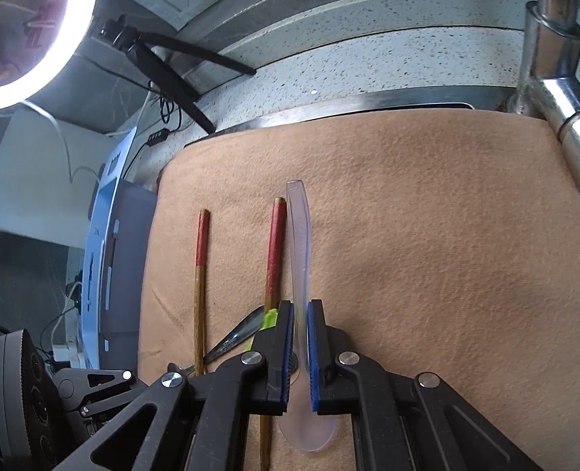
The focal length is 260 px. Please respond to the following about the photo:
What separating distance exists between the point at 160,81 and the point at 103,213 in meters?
0.249

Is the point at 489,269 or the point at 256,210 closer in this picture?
the point at 489,269

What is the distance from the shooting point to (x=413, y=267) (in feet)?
0.376

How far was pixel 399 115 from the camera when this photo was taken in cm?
13.1

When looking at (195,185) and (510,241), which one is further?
(195,185)

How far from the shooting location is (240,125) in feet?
0.899

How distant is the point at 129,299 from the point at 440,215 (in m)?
0.317

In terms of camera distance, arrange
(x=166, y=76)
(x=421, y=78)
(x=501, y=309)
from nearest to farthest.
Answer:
(x=501, y=309)
(x=421, y=78)
(x=166, y=76)

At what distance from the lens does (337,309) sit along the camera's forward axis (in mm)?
133

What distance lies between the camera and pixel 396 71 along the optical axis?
0.185 m

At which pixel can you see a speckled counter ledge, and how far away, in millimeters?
(361, 64), 206 millimeters

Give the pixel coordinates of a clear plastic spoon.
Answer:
(299,235)

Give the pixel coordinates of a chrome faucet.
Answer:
(566, 93)

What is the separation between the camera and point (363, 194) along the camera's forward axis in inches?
5.39

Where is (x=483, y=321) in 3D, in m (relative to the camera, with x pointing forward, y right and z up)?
(0.089, 0.089, -0.039)

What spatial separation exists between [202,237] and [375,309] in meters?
0.143

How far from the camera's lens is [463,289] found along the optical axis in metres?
0.099

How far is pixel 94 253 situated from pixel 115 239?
169mm

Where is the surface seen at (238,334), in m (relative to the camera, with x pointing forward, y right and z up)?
(0.169, -0.037, -0.069)

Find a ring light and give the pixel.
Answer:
[23, 26]

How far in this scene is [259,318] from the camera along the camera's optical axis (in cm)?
16.2
